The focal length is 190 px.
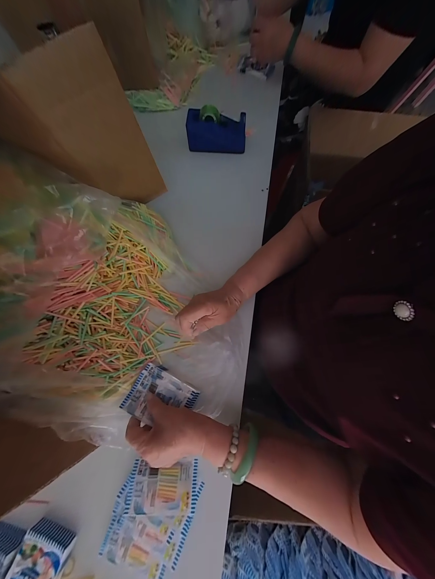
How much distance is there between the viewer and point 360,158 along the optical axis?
65.4 cm

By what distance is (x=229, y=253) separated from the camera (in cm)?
67.8

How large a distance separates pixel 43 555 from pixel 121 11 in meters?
0.993

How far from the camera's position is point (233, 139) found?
484 mm

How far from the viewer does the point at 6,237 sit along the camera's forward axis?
0.300m

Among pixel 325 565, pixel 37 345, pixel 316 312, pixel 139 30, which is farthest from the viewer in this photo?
pixel 139 30

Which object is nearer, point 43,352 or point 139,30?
point 43,352

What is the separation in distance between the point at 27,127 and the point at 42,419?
16.04 inches

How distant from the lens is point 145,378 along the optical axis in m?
0.346

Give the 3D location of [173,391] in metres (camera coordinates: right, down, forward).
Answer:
(-0.080, 0.185, 0.339)

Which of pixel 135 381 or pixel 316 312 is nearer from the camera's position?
pixel 316 312

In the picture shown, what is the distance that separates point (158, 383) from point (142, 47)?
31.32 inches

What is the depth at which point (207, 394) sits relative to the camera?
344 mm

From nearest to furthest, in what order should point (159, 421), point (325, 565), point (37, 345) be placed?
point (159, 421), point (37, 345), point (325, 565)

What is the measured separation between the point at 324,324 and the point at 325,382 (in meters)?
0.072

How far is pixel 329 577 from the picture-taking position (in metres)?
0.337

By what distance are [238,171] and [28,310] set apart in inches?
23.20

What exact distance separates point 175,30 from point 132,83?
0.197m

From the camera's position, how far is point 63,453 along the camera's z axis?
24.3 cm

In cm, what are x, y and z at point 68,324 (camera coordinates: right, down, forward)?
(-27.0, 6.4, 33.9)

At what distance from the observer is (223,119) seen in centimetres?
46.3

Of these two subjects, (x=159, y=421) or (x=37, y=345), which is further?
(x=37, y=345)

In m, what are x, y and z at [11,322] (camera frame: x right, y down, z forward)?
(-0.327, 0.052, 0.298)
